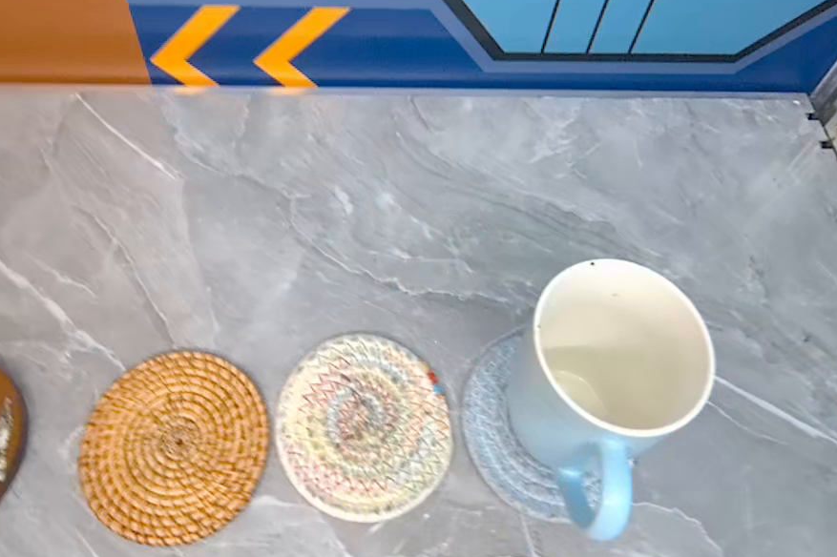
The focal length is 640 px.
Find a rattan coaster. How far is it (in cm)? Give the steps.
Position in the image: (175, 437)
Edge pixels: (173, 353), (173, 545)
Apparent span = 545 - 353 = 192 px
Actual span ≈ 10.4 cm
Distance from the camera = focal length × actual span / apparent span = 640 × 10.4 / 192 = 34.7 cm
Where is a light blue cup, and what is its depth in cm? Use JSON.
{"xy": [652, 358], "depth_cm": 33.7}
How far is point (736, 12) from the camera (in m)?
0.498
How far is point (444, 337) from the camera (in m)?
0.416
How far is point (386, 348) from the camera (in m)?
0.404
